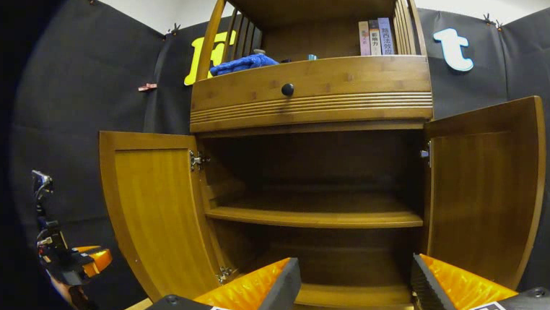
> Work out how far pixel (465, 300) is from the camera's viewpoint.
About 56 mm.
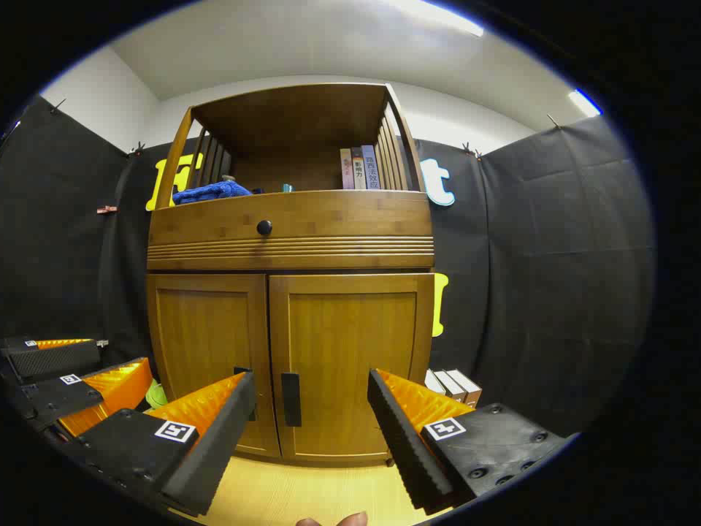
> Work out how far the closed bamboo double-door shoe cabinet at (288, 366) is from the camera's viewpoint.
About 345 mm.
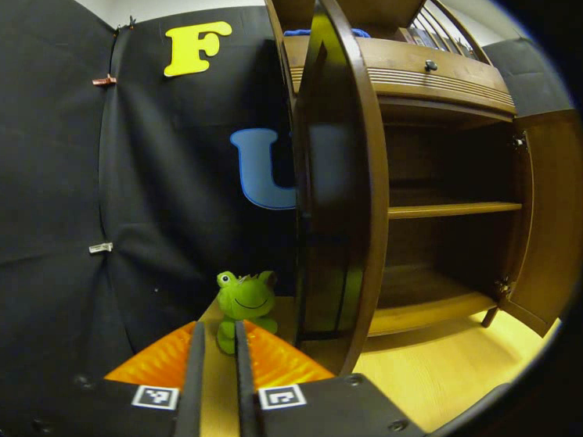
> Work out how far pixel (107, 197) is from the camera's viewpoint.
About 592 mm.
